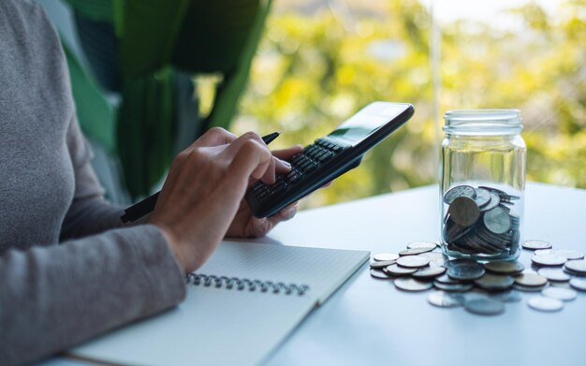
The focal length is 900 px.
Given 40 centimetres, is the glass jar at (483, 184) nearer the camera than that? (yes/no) no
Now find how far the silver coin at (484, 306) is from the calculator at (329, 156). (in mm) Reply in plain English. The Euclidean distance from the calculator at (329, 156) to the silver coin at (484, 306) measures 180 millimetres.
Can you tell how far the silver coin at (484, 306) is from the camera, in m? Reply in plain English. The silver coin at (484, 306) is at a depth of 0.61 metres.
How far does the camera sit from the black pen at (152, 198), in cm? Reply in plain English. The distance between the lens and the black pen at (152, 198) is 77 centimetres.
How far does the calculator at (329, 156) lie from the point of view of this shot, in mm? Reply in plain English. The camera is separated from the calculator at (329, 156) by 719 millimetres.
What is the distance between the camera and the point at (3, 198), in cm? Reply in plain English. The distance from the camera to the point at (3, 198) is 77 centimetres.
